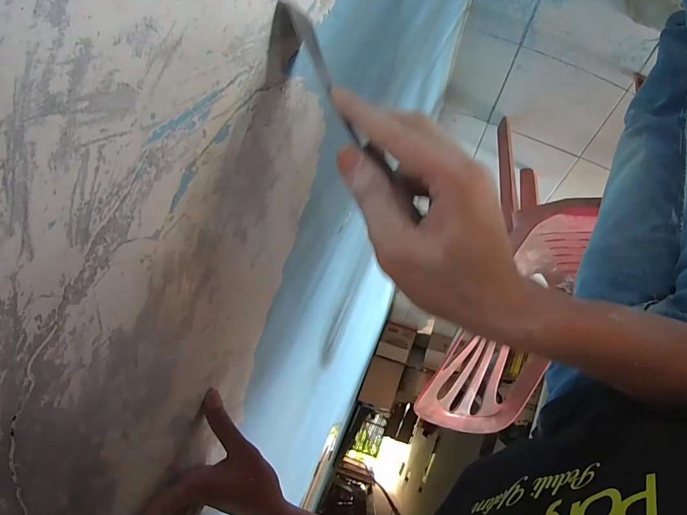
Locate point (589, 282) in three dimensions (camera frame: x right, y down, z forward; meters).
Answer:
(0.292, 0.032, 0.414)

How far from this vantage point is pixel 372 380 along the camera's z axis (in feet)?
11.62

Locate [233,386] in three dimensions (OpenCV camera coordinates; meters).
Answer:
(-0.106, 0.118, 0.349)

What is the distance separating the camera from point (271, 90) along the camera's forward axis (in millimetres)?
219

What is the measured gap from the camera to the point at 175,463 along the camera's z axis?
26.2 cm

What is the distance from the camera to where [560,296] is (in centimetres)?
20.0

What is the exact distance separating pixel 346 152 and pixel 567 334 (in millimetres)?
154

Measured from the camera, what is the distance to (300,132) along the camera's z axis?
0.29 metres

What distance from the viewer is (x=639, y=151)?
0.43m

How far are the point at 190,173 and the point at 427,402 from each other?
2.317 ft

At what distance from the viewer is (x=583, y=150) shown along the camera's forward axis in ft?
3.34

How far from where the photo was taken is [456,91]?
41.18 inches

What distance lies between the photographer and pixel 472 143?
1.22m

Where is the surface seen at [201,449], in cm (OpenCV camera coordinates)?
(-13.4, 16.9, 31.3)

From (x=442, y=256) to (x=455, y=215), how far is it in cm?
2.0
